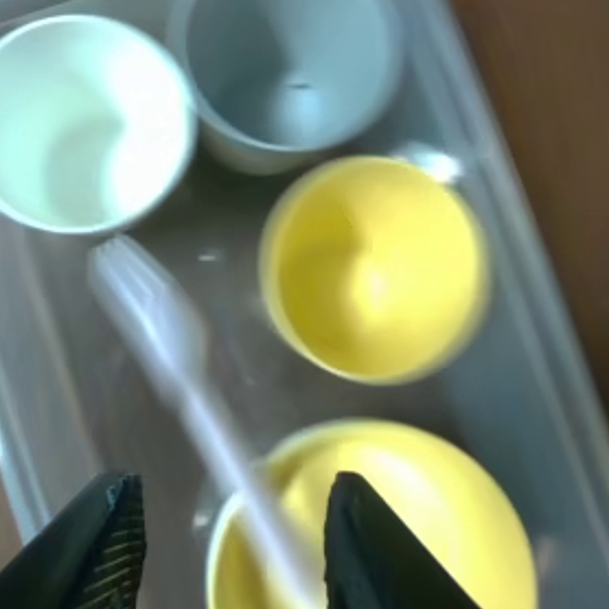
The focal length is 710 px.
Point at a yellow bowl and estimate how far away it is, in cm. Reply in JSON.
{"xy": [375, 270], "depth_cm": 26.7}
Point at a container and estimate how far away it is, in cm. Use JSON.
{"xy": [79, 421], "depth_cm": 31.6}
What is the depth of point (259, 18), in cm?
27.2
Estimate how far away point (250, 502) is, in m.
0.258
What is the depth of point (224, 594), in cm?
26.3
